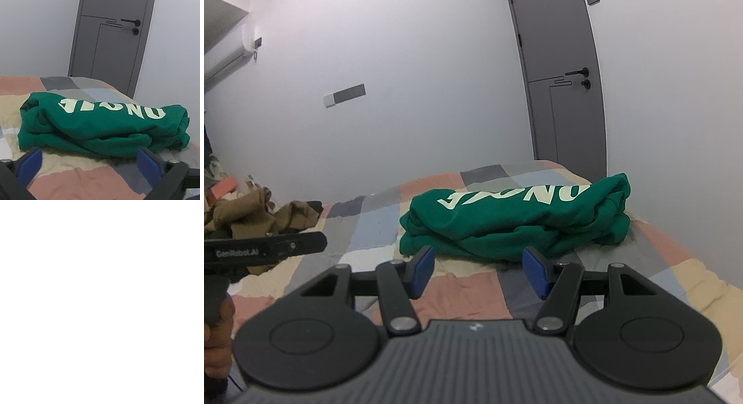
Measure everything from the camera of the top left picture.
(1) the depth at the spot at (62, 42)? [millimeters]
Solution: ~1982 mm
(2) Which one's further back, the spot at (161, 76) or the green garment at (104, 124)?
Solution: The spot at (161, 76)
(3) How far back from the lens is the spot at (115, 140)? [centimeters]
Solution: ~49.4 cm
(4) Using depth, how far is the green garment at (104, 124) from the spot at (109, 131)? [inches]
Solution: ~0.8 in
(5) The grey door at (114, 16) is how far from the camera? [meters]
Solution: ~1.514 m
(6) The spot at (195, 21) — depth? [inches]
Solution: ~41.2 in
